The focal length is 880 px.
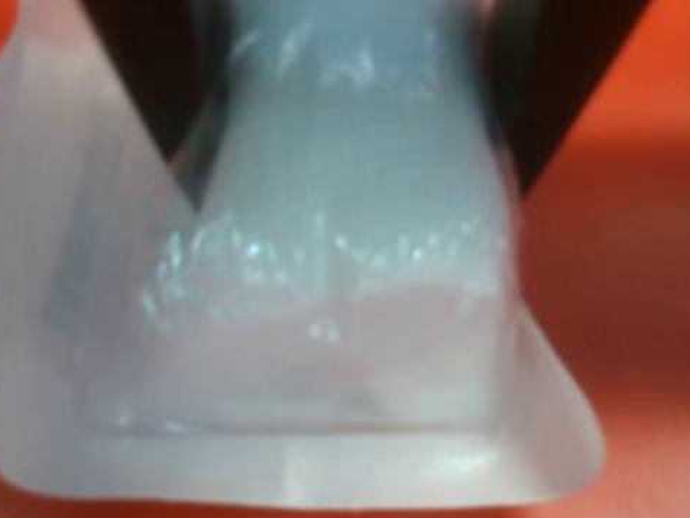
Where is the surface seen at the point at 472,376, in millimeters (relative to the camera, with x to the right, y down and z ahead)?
(13, 12, 90)

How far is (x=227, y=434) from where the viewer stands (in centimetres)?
9.1

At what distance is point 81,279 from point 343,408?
0.110ft

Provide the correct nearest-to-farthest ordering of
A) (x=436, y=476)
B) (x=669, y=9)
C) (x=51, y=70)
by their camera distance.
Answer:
(x=436, y=476) → (x=51, y=70) → (x=669, y=9)

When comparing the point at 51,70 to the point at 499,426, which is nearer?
the point at 499,426

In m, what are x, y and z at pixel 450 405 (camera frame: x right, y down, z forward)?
(0.011, 0.015, 0.090)

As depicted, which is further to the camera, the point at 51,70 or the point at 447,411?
the point at 51,70

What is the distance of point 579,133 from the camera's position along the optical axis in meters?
0.12

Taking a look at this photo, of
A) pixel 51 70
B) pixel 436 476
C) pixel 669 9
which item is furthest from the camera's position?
pixel 669 9

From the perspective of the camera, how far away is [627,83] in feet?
0.42

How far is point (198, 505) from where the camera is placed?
93 mm

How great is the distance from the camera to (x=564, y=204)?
0.12 m

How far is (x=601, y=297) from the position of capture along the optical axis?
0.11 meters

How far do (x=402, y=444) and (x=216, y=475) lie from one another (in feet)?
0.06

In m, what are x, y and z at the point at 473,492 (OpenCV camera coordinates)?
(0.013, 0.024, 0.091)

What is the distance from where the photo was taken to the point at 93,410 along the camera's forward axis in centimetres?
9.3

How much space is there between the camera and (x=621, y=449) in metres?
0.10

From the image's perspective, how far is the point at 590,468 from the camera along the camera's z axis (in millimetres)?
98

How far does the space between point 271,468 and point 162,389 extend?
14 millimetres

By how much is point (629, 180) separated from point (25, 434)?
81mm

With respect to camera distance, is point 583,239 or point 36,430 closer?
point 36,430

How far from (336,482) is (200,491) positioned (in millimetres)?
14
